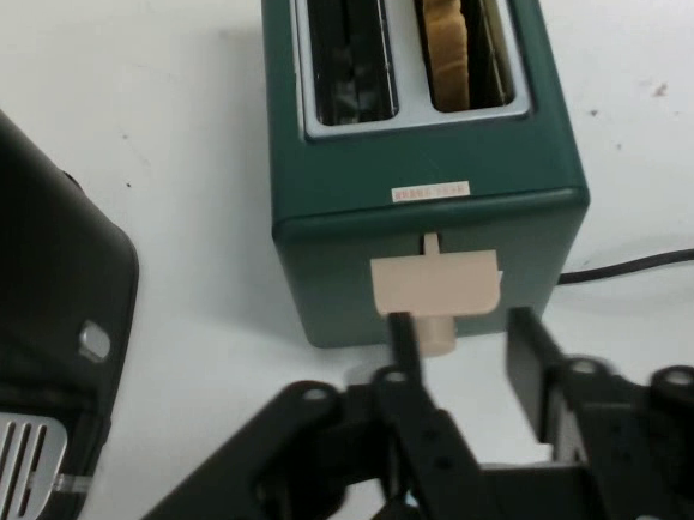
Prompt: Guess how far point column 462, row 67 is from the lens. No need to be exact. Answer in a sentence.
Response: It's 12 inches away.

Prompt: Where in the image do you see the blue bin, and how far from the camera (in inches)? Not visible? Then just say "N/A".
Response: N/A

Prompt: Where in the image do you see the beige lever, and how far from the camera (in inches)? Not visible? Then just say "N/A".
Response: column 435, row 284, 11 inches

